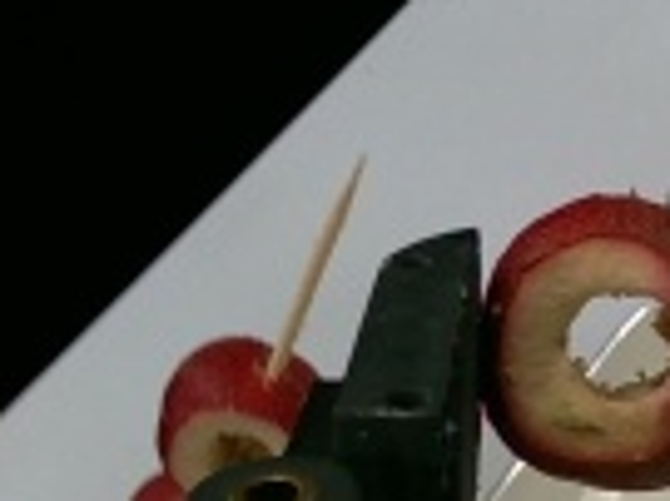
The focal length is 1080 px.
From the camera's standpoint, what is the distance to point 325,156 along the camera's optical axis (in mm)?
530

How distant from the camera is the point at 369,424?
2.87 inches

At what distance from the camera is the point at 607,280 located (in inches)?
3.36

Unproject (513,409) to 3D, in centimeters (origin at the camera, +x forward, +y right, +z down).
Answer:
(8.7, 1.5, 1.3)

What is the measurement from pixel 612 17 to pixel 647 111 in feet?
0.263

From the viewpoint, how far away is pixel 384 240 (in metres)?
0.427

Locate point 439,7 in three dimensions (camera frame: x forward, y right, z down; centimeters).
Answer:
(57.0, 5.7, -12.9)

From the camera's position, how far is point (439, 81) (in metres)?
0.500

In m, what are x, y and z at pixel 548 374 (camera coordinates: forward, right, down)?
(0.086, 0.017, 0.010)

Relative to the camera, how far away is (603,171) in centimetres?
35.7

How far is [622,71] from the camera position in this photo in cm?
39.4

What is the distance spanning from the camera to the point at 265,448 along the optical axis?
0.603 ft

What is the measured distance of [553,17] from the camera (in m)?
0.467
